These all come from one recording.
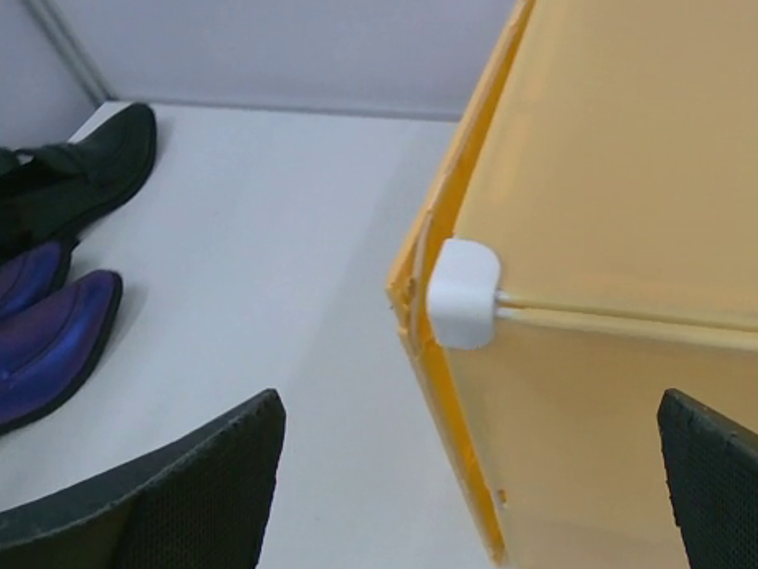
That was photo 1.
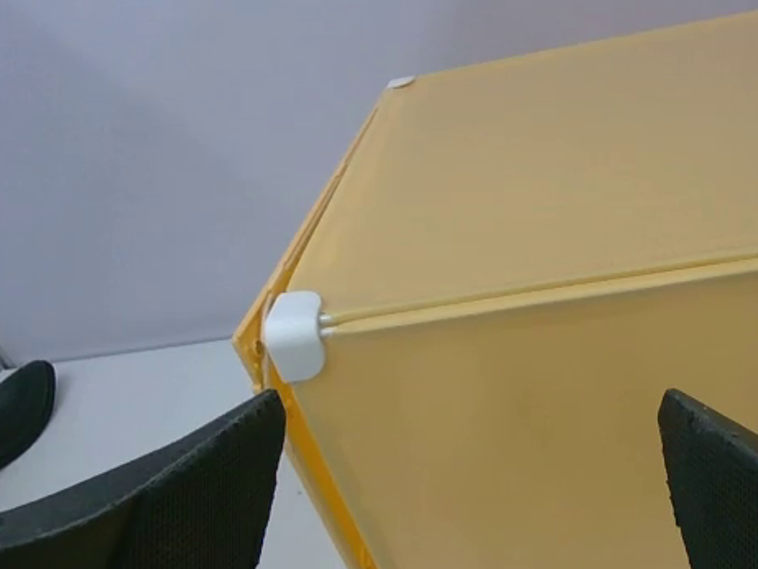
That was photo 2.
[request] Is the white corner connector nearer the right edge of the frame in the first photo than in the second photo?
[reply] yes
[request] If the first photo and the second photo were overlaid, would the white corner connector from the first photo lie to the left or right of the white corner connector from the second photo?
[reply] right
